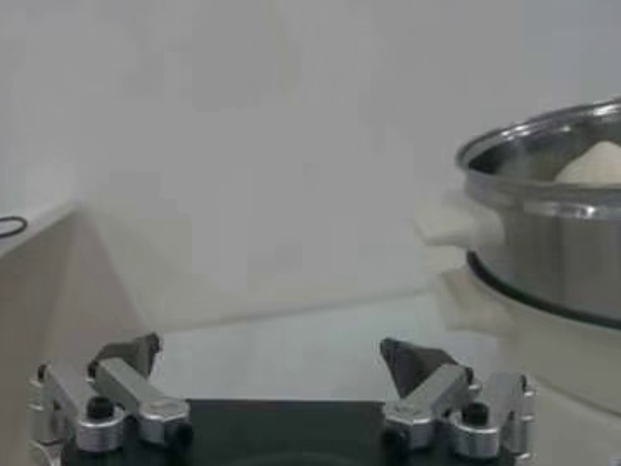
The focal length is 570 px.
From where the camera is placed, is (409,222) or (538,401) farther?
(409,222)

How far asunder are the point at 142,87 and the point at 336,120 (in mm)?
241

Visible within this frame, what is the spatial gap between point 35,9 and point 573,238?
653mm

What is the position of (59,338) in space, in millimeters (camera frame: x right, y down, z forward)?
(-355, 149, 777)

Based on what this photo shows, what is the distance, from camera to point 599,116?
48.3 cm

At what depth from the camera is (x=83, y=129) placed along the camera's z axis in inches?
27.30

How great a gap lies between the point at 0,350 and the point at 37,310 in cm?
9.1

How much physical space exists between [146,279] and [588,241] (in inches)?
23.04

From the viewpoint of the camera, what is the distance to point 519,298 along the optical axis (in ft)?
1.093

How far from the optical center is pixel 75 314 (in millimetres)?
766

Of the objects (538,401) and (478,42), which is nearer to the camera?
(538,401)

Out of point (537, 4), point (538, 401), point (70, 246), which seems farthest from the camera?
point (70, 246)

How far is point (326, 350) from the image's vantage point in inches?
25.17

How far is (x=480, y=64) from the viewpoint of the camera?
0.662m

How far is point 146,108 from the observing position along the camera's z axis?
684mm

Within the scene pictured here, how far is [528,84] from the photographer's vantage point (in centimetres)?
66.5

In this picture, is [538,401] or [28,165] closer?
[538,401]

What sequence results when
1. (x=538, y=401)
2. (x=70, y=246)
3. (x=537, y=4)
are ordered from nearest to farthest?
(x=538, y=401), (x=537, y=4), (x=70, y=246)

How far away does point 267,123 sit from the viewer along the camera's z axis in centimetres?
68.7

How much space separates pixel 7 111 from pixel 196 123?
0.819ft

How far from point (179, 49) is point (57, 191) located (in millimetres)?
246

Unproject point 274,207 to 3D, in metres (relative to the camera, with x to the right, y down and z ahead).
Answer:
(-0.048, -0.033, 0.715)

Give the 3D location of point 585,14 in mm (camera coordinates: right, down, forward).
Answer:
(298, -238, 642)
